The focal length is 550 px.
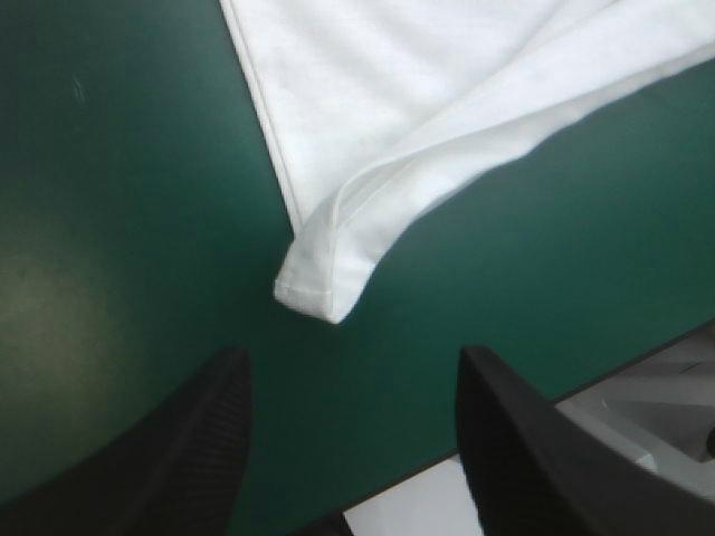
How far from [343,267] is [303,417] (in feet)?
0.180

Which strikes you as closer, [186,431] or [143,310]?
[186,431]

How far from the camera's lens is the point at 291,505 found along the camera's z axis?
0.195 metres

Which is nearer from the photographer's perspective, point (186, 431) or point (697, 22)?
point (186, 431)

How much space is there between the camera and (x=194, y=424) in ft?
0.278

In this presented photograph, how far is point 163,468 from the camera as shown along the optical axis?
7.3 cm

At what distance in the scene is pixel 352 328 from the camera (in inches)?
7.54

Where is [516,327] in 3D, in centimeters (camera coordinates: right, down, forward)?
(5.9, 3.2, 20.1)

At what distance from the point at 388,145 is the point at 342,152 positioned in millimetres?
16

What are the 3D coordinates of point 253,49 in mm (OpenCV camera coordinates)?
(-32, -61, 176)

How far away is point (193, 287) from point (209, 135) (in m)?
0.050

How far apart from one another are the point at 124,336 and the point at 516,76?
0.516 ft

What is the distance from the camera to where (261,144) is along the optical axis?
0.592ft

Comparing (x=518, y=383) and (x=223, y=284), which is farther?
(x=223, y=284)

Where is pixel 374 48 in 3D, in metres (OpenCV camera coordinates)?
(0.007, -0.063, 0.182)

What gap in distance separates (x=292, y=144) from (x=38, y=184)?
7.8cm

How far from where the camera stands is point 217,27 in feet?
0.571

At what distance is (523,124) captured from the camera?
19.3 cm

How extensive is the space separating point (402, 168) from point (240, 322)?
0.075 meters

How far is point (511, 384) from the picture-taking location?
0.320ft

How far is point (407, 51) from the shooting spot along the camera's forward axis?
18.4cm
